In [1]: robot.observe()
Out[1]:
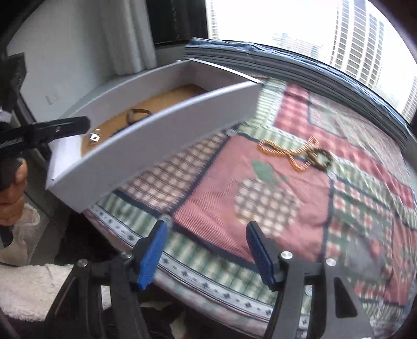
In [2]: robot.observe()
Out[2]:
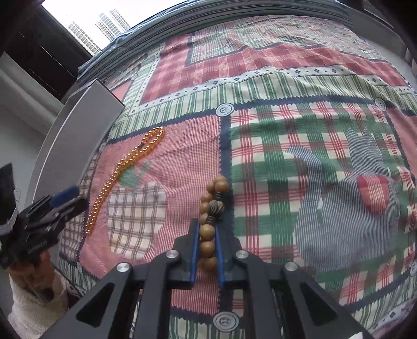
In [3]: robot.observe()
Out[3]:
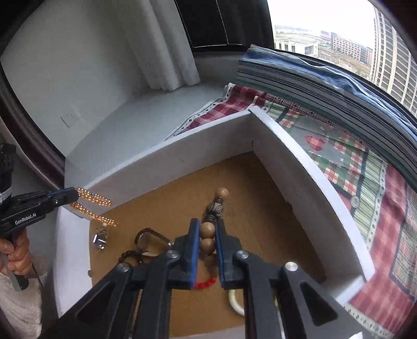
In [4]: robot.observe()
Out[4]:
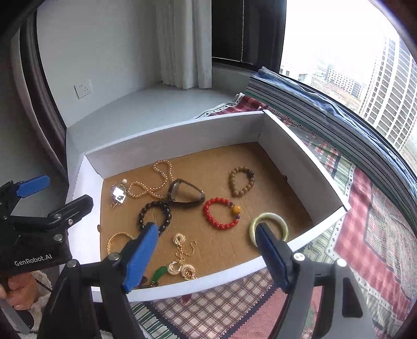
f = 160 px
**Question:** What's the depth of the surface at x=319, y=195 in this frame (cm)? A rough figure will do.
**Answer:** 26

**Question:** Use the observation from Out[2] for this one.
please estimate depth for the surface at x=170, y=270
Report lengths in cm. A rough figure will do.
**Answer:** 7

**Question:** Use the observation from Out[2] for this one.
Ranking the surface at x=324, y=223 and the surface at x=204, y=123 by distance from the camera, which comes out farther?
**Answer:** surface at x=204, y=123

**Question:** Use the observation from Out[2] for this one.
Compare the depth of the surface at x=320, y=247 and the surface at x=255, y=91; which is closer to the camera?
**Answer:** surface at x=320, y=247

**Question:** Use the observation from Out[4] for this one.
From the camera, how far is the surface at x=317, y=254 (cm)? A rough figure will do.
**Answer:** 24

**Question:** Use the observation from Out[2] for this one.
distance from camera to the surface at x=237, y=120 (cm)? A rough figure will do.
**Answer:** 17

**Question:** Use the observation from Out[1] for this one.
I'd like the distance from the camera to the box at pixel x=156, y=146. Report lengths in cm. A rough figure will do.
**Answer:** 28

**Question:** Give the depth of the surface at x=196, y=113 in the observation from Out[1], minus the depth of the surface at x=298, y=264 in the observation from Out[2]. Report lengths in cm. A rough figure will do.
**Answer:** 17

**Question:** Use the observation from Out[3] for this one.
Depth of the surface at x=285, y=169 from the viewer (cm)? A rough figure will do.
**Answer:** 22

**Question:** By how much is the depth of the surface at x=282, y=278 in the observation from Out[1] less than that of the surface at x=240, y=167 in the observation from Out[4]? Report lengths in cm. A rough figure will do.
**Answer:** 31

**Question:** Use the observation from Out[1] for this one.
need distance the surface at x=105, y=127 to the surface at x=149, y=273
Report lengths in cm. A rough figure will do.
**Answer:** 50

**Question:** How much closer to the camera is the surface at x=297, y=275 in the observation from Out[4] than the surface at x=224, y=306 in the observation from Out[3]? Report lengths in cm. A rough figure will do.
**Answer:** 12

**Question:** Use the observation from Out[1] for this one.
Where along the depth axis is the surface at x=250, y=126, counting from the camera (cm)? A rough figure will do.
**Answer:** 36

